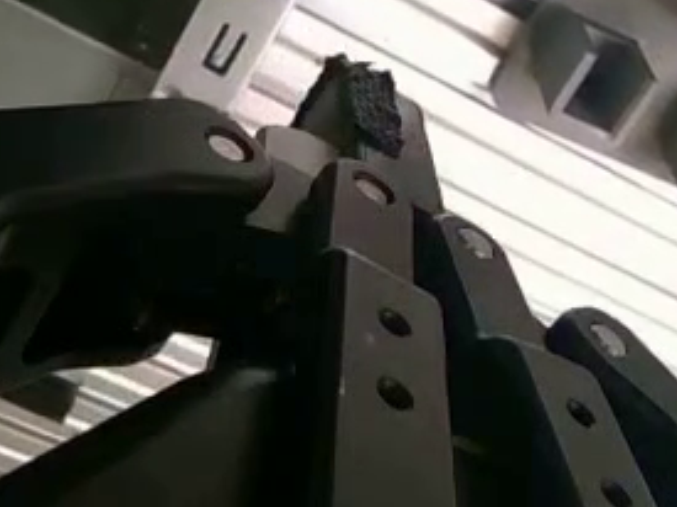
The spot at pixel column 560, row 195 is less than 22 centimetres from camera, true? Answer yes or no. No.
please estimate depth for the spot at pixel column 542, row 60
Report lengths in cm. About 36.2 centimetres.
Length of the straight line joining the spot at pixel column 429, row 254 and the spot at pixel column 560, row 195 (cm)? About 30.8 centimetres.
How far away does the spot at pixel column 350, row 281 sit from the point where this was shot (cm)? About 9.4 centimetres.
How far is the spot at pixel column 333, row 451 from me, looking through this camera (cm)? About 7.3 centimetres.
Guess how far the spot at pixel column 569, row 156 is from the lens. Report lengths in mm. About 404 millimetres.
